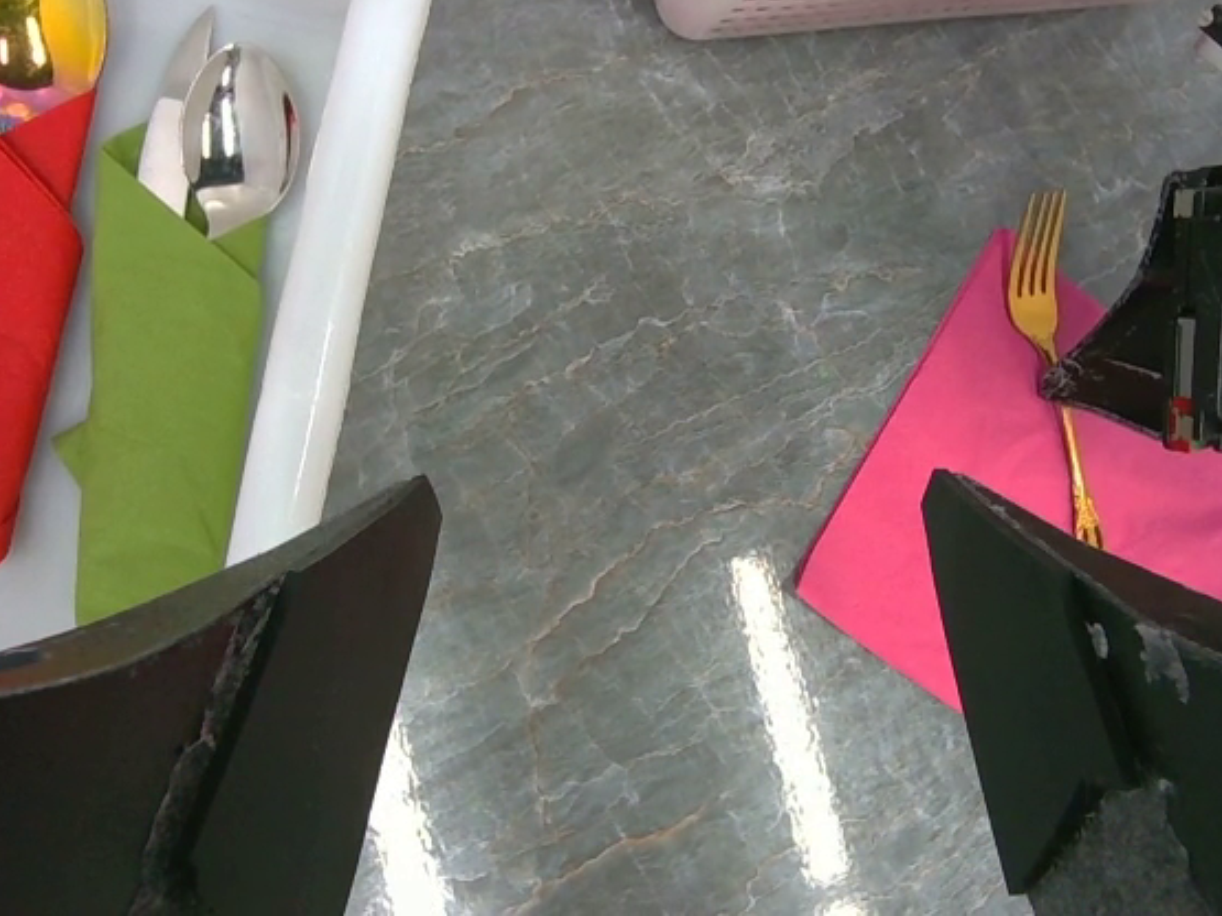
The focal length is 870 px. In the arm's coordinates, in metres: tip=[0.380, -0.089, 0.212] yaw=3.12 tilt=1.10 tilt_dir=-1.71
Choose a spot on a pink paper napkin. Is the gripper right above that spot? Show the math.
Pink paper napkin: at (1207, 518)
Where the gripper would land: (573, 541)
Gap right in the picture ≈ 0.298 m
Gap up in the picture ≈ 0.010 m
Picture right, in the arm's axes = (cos(yaw), sin(yaw)) = (cos(3.12), sin(3.12)) = (-1.000, 0.022)
Picture up, in the arm's axes = (-sin(yaw), cos(yaw)) = (-0.022, -1.000)
Move = gap right × picture right + gap up × picture up = 0.298 × (-1.000, 0.022) + 0.010 × (-0.022, -1.000) = (-0.298, -0.003) m
Goal = tip + move = (0.380, -0.089) + (-0.298, -0.003) = (0.082, -0.092) m
Distance to move = √((-0.298)² + (-0.003)²) = 0.298 m
Lined up (within 0.02 m)? 0.298 ≥ 0.02, so no
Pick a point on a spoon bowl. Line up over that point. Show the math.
Spoon bowl: at (238, 111)
Where the gripper would land: (573, 541)
Gap right in the picture ≈ -0.126 m
Gap up in the picture ≈ 0.149 m
Picture right, in the arm's axes = (cos(yaw), sin(yaw)) = (cos(3.12), sin(3.12)) = (-1.000, 0.022)
Picture up, in the arm's axes = (-sin(yaw), cos(yaw)) = (-0.022, -1.000)
Move = gap right × picture right + gap up × picture up = -0.126 × (-1.000, 0.022) + 0.149 × (-0.022, -1.000) = (0.123, -0.152) m
Goal = tip + move = (0.380, -0.089) + (0.123, -0.152) = (0.503, -0.241) m
Distance to move = √(0.123² + (-0.152)²) = 0.196 m
Lined up to begin with (within 0.02 m)? 0.196 ≥ 0.02, so no
